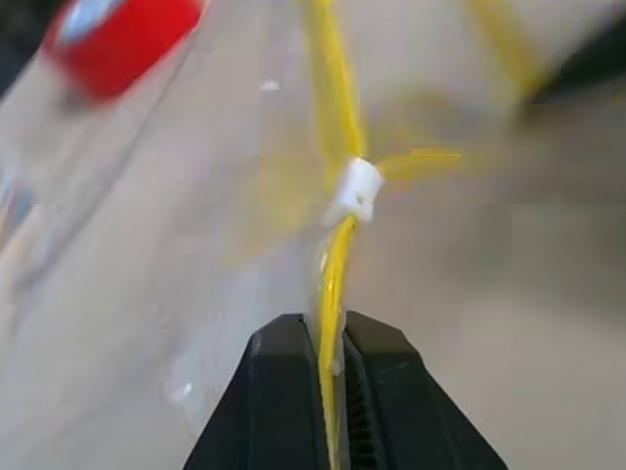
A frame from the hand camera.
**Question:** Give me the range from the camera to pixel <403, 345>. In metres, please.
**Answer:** Roughly 0.080 metres from the viewpoint.

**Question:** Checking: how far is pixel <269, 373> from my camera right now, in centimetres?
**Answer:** I'd say 7.3 centimetres.

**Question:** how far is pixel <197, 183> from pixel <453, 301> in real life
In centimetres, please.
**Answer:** Estimated: 14.3 centimetres.

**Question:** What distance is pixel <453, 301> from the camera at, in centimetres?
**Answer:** It's roughly 17.4 centimetres from the lens.

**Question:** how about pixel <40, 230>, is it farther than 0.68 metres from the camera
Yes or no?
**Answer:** No.

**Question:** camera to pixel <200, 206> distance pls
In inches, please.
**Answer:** About 10.4 inches.

